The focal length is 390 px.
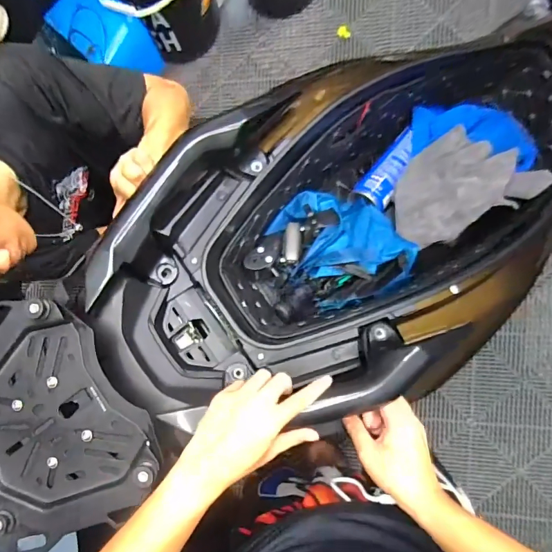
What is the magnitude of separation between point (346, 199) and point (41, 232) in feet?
1.935

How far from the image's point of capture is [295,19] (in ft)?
5.132

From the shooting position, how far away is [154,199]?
0.503 meters

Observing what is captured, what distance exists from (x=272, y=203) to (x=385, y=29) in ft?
3.864

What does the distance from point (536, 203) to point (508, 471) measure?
96.0 centimetres

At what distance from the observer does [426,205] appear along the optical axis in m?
0.699

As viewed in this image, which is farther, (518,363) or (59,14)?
(518,363)

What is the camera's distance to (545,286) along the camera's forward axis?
1.357 m

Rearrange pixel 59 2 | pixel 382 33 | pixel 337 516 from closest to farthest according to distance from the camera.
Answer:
pixel 337 516
pixel 59 2
pixel 382 33

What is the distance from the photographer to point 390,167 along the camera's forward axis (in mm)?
759

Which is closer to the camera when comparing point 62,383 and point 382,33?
point 62,383

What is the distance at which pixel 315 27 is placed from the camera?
1.559m

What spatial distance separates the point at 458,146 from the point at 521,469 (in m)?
1.070

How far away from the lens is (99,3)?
118.7cm

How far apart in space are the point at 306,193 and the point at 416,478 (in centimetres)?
45.6

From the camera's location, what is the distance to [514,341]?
133.8 cm

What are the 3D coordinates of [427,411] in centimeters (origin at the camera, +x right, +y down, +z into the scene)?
(47.1, 44.6, 130.3)

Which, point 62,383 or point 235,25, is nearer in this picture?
point 62,383

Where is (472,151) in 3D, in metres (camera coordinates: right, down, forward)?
(0.299, -0.186, 0.720)

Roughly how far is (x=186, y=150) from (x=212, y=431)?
34.8 cm

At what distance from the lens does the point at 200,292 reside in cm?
55.2

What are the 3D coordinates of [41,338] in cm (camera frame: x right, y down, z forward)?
(-28.3, 7.5, 43.0)

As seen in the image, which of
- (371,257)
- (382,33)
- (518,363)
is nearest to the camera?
(371,257)
